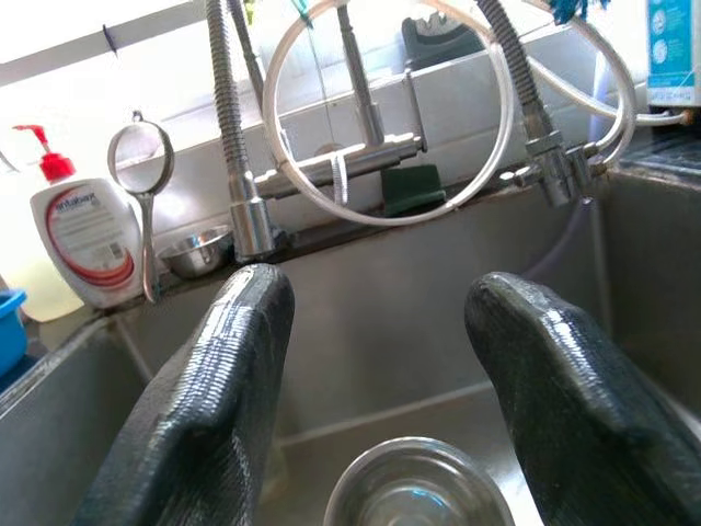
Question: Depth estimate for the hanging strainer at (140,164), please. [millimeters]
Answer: 468

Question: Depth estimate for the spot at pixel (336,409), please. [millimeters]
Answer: 517

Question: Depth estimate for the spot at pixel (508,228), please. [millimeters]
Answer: 456

